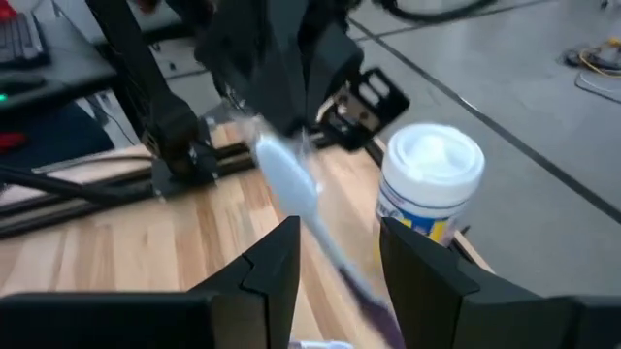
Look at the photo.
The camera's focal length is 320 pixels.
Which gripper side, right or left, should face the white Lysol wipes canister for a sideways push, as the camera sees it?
right
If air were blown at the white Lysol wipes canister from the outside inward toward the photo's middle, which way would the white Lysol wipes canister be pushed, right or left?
left
